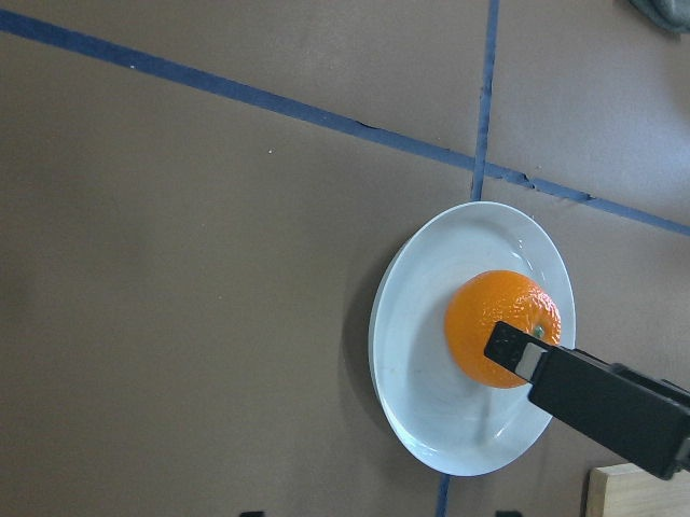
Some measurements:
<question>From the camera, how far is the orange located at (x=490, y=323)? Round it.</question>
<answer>31 cm.</answer>
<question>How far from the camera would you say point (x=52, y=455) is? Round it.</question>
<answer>23 cm.</answer>
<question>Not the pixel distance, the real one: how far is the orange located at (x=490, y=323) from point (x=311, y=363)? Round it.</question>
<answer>11 cm.</answer>
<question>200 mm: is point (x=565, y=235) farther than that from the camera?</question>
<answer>Yes.</answer>
